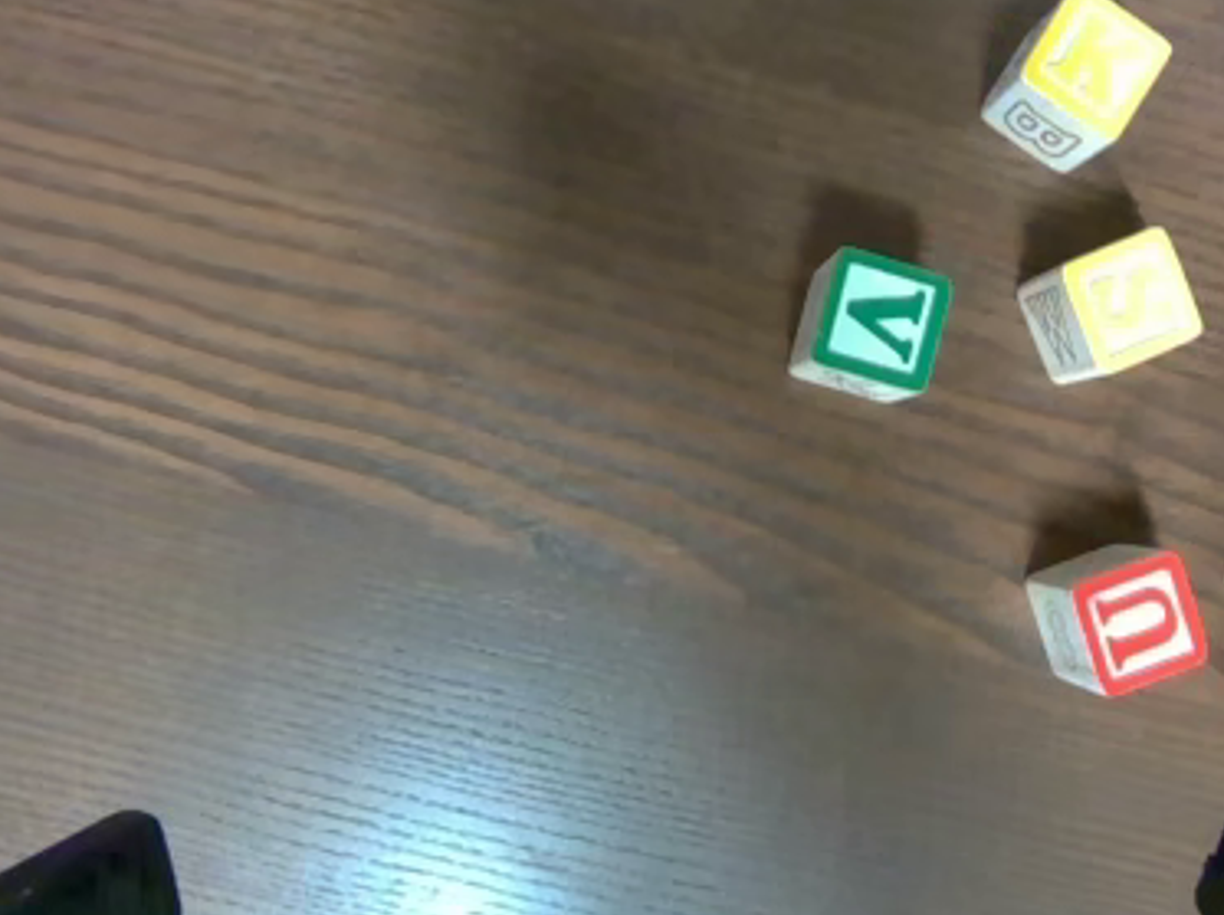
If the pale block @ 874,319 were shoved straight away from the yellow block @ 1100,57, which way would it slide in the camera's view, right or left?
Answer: Left
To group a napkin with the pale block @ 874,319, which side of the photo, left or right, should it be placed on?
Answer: Right
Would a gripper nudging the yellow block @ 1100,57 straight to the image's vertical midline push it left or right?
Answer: Left
